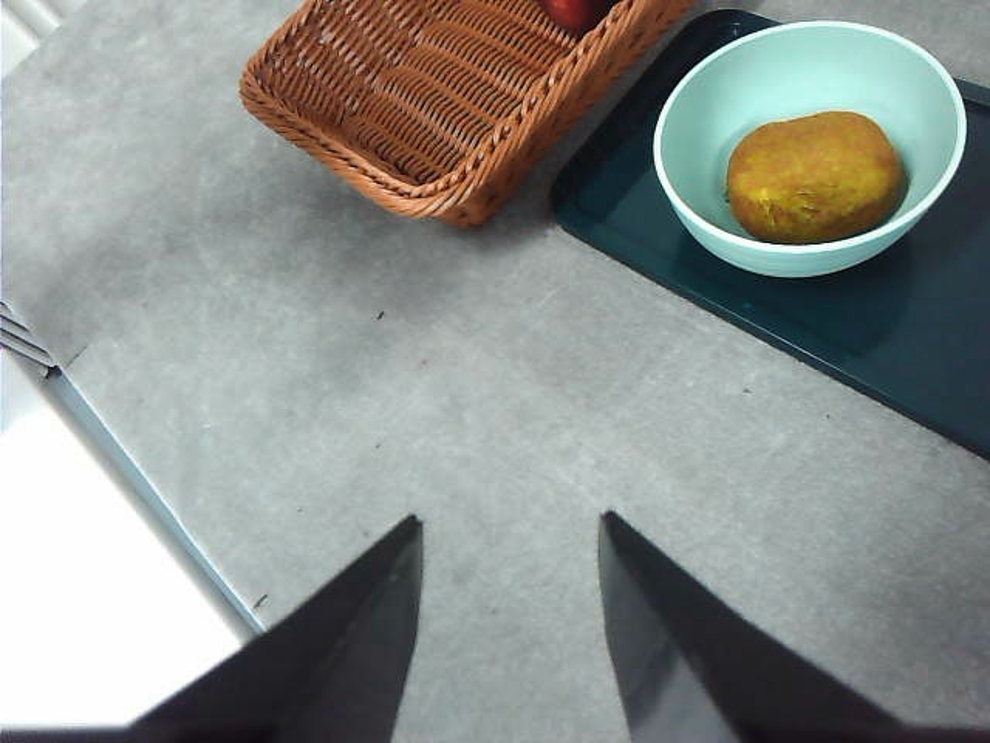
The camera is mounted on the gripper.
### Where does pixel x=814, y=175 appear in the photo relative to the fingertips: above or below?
above

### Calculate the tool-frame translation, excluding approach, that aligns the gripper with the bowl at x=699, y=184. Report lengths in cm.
right 9.1cm; up 3.4cm

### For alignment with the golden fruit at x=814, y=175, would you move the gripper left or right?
right

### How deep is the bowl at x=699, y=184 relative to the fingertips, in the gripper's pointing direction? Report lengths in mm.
237mm

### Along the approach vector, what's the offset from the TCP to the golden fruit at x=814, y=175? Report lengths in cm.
19.7cm

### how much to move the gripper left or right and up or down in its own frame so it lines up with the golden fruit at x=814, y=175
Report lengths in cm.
right 12.7cm; up 4.2cm

